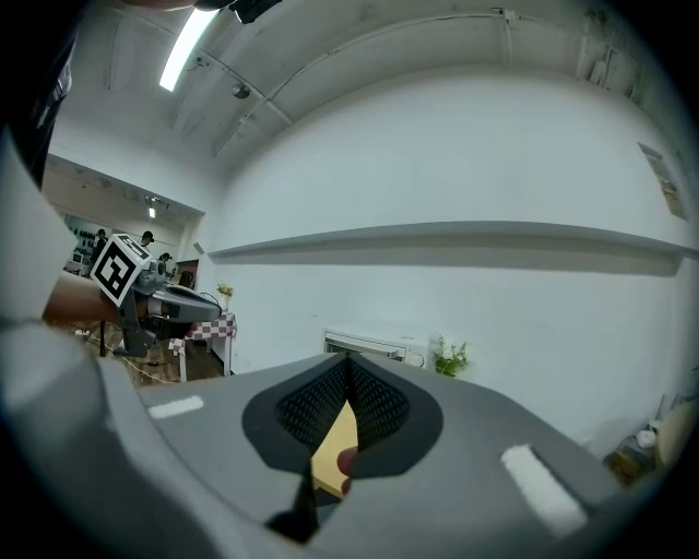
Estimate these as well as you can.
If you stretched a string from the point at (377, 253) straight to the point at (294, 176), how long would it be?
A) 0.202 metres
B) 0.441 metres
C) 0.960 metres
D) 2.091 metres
C

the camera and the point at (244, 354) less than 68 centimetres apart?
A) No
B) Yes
A

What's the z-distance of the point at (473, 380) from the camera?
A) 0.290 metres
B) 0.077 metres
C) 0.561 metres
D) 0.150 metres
C

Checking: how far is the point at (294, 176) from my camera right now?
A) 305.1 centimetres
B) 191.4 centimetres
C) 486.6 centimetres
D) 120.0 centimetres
D

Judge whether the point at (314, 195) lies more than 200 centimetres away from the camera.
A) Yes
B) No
B

